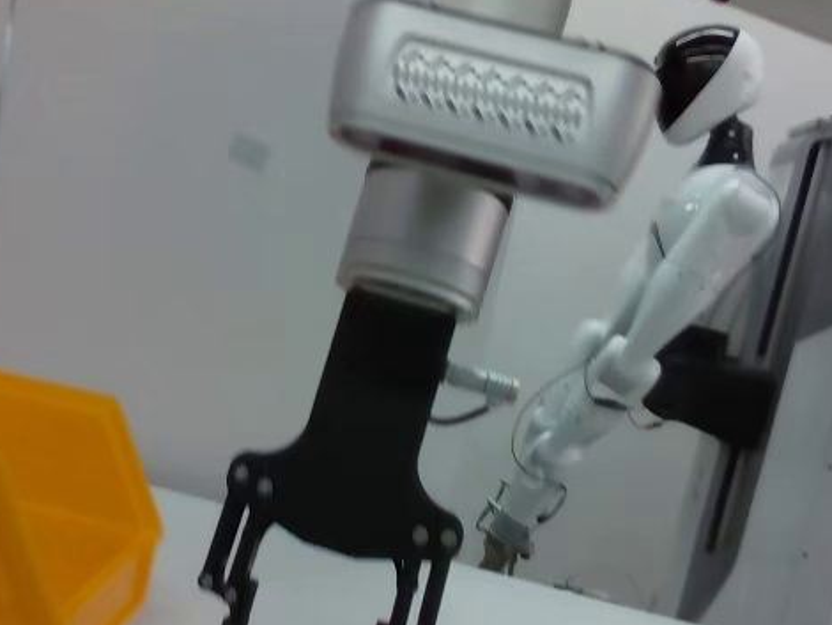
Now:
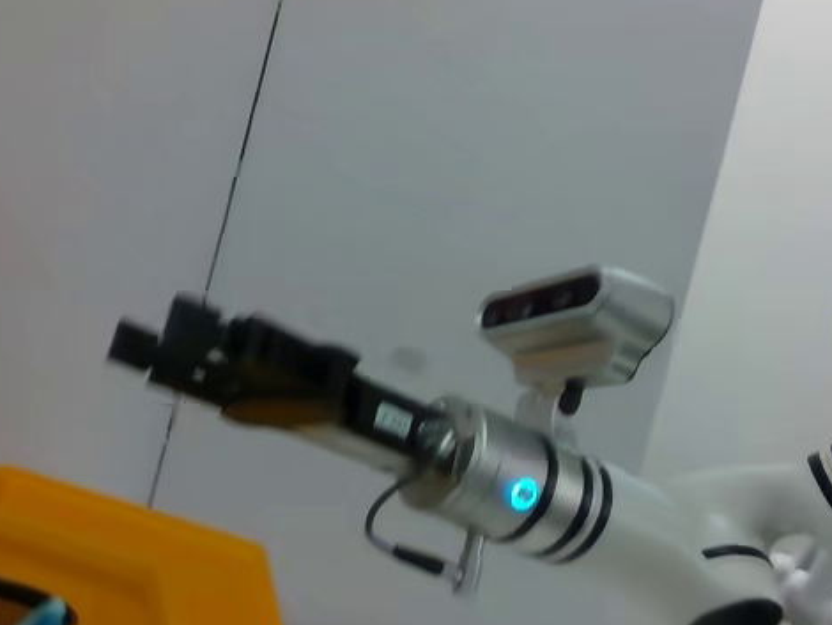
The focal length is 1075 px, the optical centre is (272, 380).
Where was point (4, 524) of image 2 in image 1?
out of view
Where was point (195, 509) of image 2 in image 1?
[20, 347]
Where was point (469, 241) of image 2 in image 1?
[312, 11]
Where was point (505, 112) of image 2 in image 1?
out of view
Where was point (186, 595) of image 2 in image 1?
[31, 466]
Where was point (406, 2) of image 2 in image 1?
out of view
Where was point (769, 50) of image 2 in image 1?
out of view
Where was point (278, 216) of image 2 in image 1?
out of view
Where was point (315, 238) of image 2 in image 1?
[129, 15]
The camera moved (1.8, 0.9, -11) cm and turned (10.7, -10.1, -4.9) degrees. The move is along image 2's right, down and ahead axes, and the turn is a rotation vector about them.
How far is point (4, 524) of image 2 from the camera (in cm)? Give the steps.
In image 1: out of view, so can't triangulate
Depth by eye ≈ 53.5 cm
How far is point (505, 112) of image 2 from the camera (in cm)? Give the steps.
In image 1: out of view, so can't triangulate
Depth by eye ≈ 91.0 cm
